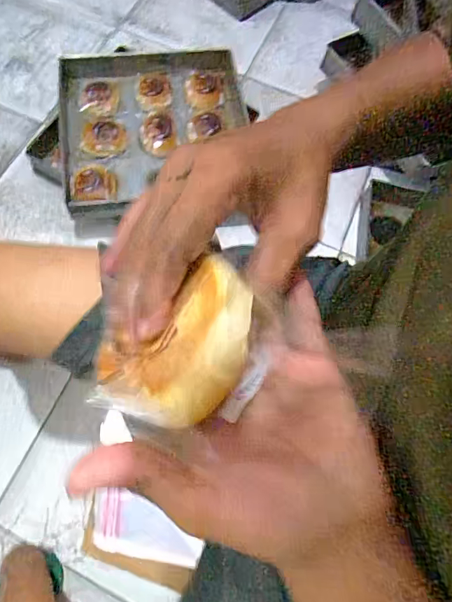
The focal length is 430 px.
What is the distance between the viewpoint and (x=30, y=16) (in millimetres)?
1246

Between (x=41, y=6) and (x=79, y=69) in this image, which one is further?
(x=41, y=6)

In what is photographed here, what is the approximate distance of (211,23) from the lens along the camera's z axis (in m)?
1.320

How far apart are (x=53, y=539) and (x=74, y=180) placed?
69.6 cm

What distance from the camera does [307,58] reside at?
4.303 feet

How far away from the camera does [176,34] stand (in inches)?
50.84

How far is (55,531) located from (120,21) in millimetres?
1361

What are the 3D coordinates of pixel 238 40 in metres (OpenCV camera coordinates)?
(0.028, -0.808, 1.294)

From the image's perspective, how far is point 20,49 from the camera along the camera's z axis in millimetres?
1210

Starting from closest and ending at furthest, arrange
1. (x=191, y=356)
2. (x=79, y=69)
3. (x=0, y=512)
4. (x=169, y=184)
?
1. (x=191, y=356)
2. (x=169, y=184)
3. (x=0, y=512)
4. (x=79, y=69)

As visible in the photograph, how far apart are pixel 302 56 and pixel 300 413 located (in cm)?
135.1

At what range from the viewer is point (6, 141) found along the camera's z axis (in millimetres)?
1043

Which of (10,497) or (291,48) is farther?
(291,48)

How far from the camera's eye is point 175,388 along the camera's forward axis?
190mm

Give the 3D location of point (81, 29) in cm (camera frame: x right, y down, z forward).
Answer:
(-44.8, -83.5, 121.3)

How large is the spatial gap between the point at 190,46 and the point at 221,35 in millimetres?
100

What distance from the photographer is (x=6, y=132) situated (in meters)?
1.050

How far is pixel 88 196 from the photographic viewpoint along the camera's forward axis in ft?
2.773

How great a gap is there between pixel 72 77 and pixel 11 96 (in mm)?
249

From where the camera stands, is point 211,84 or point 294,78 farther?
point 294,78

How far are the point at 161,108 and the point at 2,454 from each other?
0.848 metres

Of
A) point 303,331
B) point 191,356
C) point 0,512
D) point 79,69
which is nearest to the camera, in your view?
point 191,356

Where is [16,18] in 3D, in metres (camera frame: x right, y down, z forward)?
(-0.675, -0.914, 1.243)
